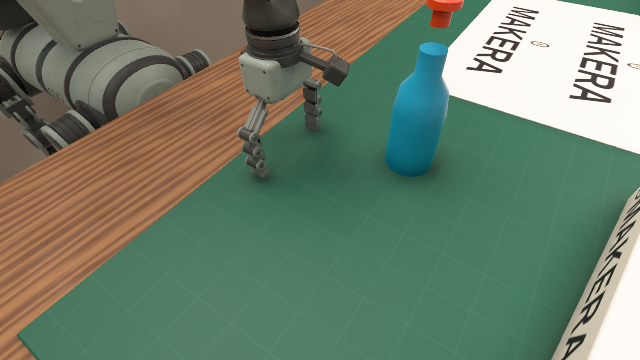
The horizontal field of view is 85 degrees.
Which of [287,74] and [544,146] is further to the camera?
[544,146]

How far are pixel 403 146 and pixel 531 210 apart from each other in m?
0.18

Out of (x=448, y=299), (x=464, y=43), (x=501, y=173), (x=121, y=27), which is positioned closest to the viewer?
(x=448, y=299)

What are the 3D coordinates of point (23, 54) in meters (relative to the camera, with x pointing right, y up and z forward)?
(-0.759, 0.321, 0.898)

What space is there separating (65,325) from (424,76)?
18.33 inches

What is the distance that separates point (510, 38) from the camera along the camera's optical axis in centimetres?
78.9

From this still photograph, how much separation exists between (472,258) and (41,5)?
3.066 feet

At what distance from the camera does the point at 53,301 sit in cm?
37.7

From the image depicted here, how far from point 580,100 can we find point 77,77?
103.4cm

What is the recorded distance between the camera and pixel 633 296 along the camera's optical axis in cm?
27.7

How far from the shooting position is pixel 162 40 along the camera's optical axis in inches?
61.73

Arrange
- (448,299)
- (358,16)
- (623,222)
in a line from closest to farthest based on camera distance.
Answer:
(448,299) → (623,222) → (358,16)

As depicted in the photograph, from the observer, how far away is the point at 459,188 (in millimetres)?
480

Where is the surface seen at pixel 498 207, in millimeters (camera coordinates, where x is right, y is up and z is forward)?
(232, -36, 456)

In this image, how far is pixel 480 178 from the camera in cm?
49.3

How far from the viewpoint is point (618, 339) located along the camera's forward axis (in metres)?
0.26

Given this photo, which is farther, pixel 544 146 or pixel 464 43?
pixel 464 43

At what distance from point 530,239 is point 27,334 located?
555mm

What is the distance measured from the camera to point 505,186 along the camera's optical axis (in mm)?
482

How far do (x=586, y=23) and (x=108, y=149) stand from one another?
1.06 meters

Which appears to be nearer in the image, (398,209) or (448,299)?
(448,299)

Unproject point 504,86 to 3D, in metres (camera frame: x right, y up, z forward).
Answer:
(0.342, 0.173, 0.651)

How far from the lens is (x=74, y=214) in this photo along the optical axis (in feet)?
1.51
